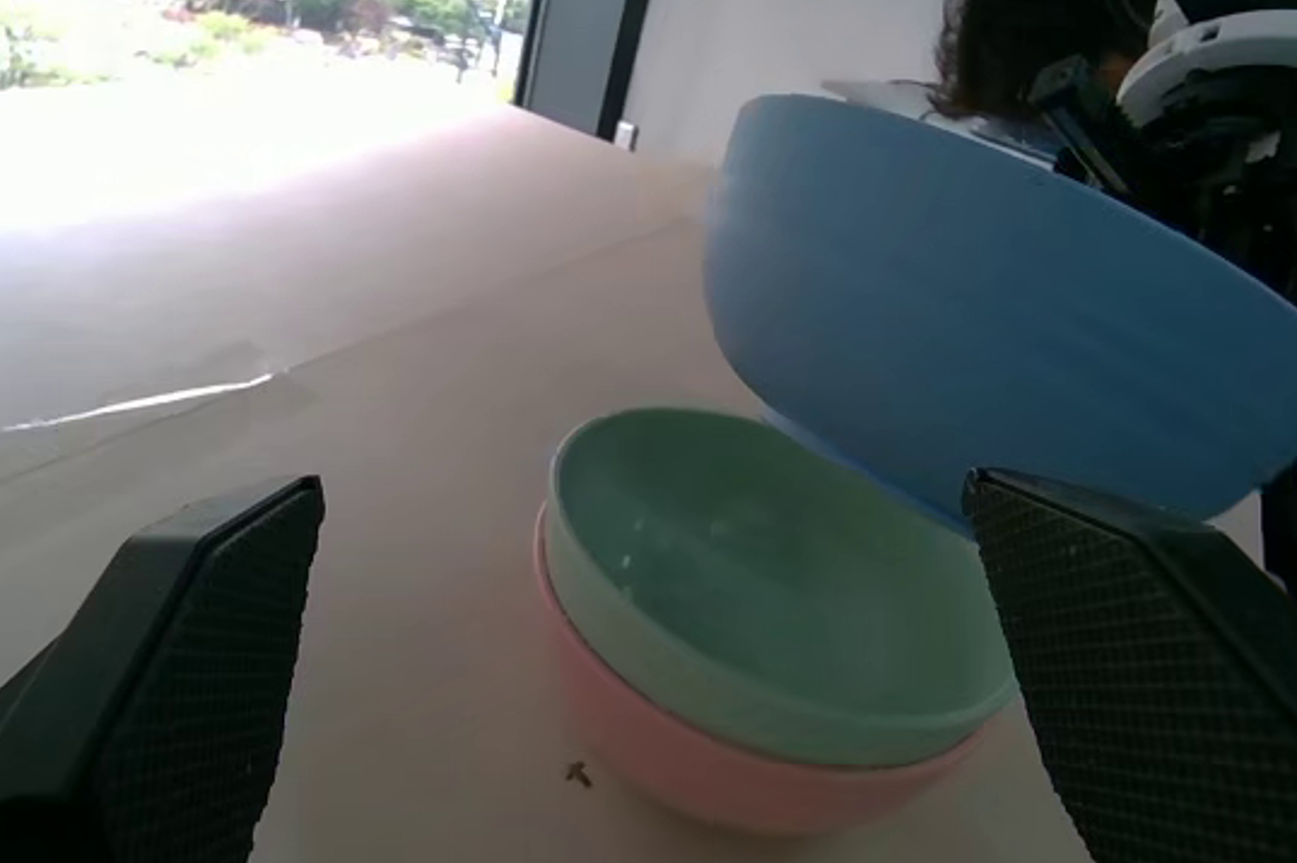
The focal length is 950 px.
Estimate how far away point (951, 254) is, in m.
0.185
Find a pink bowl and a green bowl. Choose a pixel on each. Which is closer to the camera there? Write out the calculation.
Pink bowl: at (695, 750), depth: about 21.7 cm
Green bowl: at (765, 589), depth: about 30.6 cm
Depths: 21.7 < 30.6
Closer to the camera: pink bowl
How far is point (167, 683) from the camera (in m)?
0.065
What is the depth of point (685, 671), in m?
0.209
